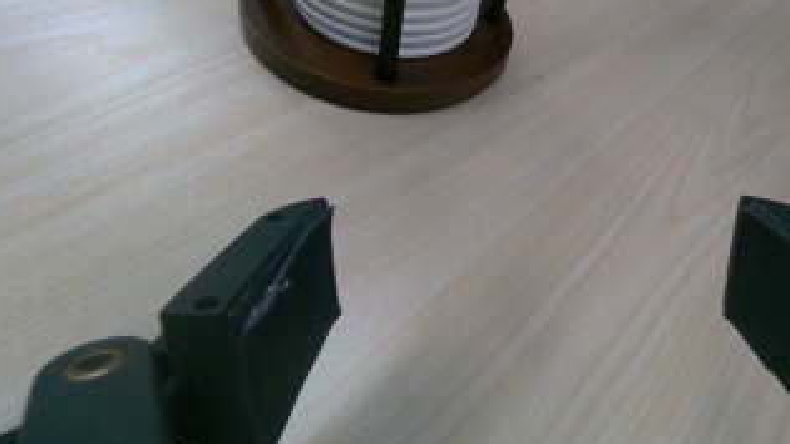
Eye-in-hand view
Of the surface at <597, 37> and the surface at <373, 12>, the surface at <373, 12> is higher.
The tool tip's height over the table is 1.8 inches.
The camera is 5.1 inches above the table.
